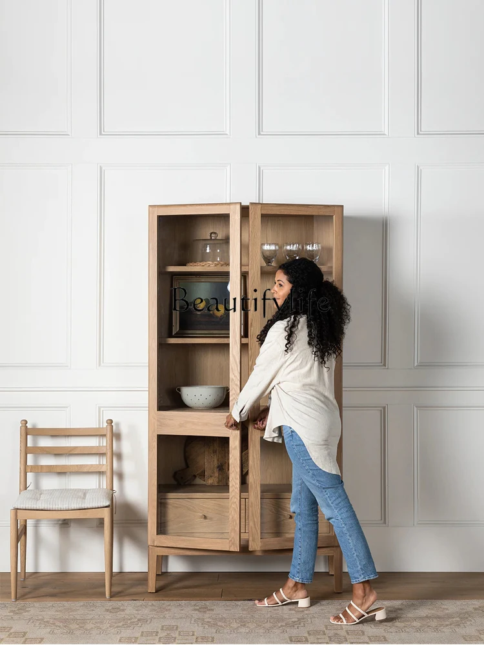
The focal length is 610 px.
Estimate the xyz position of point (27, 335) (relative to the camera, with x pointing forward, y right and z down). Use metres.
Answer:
(3.22, -1.14, 0.07)

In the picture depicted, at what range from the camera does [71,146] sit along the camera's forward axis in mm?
3227

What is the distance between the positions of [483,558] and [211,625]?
5.08 feet

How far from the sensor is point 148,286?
3.07m

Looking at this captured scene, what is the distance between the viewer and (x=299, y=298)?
263 cm

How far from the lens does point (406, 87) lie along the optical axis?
10.6 ft

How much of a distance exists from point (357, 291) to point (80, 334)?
1.49 meters

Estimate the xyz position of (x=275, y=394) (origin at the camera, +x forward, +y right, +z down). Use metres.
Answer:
(2.65, 0.15, 0.32)

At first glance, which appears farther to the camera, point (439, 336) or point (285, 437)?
point (439, 336)

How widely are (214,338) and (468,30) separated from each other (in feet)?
7.00

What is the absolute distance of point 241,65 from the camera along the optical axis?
322cm

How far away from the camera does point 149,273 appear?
2.90 meters

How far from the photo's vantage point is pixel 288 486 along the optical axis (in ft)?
9.45

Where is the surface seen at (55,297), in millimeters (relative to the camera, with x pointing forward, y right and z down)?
(3227, -994, -132)

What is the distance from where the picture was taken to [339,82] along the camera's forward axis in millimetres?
3230

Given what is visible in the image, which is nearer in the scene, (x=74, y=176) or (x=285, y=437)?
(x=285, y=437)

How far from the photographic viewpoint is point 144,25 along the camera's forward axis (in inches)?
127

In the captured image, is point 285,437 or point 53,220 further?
point 53,220

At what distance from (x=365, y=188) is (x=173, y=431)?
5.30ft

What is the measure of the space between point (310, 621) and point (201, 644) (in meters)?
0.49

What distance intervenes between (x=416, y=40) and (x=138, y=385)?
7.72ft
